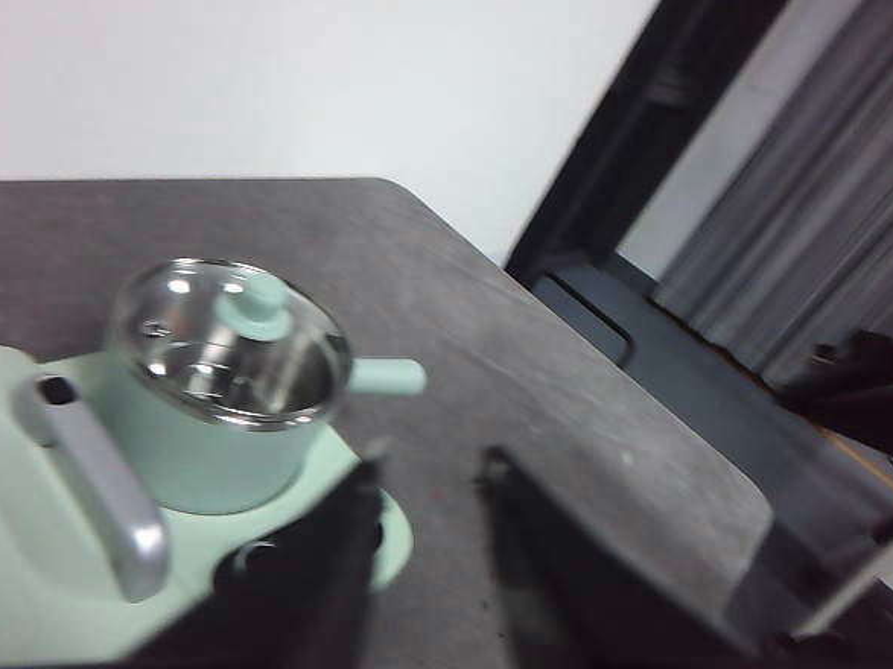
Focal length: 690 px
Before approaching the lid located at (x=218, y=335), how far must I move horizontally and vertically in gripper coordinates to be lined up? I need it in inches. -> left: 5.7, down: 4.3
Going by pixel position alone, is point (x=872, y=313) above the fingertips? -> yes
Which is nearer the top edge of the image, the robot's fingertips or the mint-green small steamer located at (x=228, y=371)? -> the mint-green small steamer located at (x=228, y=371)
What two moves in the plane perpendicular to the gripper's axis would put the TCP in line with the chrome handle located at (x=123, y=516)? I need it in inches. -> left: 6.2, down: 6.0
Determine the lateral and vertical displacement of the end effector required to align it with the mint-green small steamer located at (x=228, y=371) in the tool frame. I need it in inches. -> left: 5.2, down: 4.9
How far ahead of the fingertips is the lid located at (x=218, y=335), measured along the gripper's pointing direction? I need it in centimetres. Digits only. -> 31.7
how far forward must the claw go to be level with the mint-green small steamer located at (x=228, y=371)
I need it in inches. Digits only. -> 11.6
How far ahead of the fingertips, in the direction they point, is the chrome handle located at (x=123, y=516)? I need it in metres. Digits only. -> 0.185
